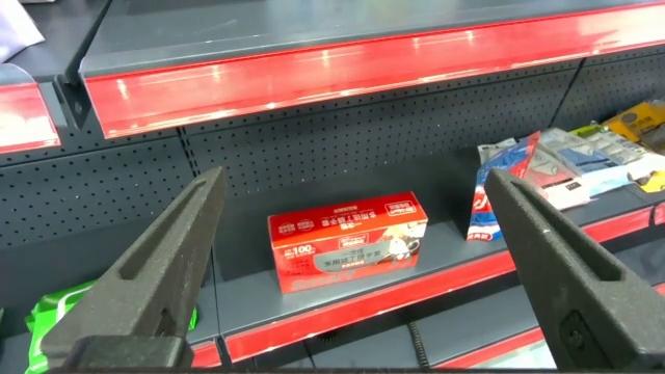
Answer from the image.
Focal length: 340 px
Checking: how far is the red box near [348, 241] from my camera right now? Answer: 50.9 cm.
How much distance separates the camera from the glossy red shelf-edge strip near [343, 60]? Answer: 26.1 cm.
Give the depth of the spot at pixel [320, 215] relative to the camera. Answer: 52.7 cm.
